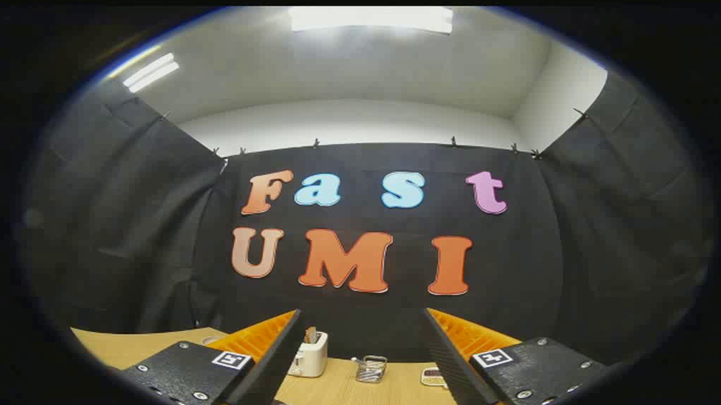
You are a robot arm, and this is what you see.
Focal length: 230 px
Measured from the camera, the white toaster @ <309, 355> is 536 mm away.
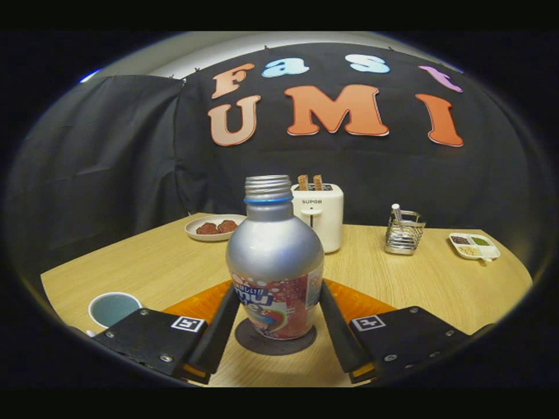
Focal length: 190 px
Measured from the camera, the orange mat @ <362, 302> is 102 mm away.
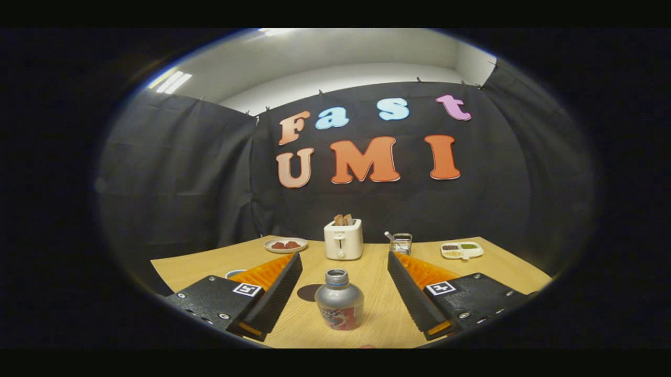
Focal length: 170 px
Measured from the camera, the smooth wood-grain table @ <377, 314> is 258 mm away.
